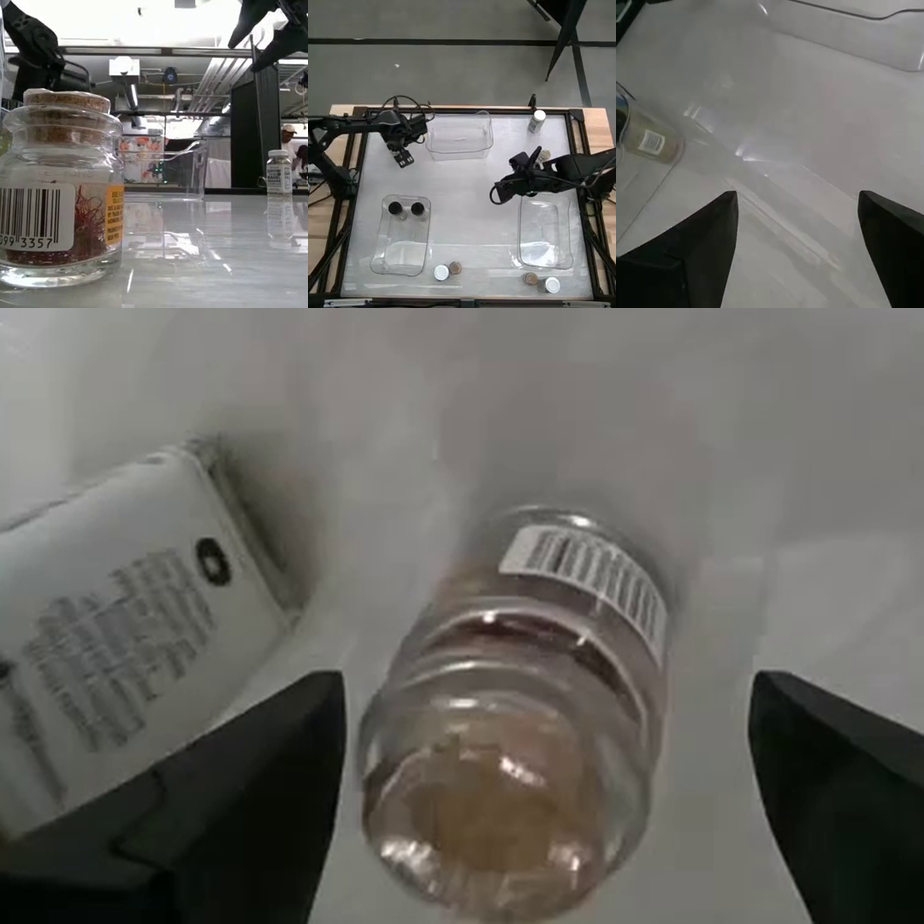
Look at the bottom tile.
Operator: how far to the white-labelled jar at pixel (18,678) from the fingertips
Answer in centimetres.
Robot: About 7 cm.
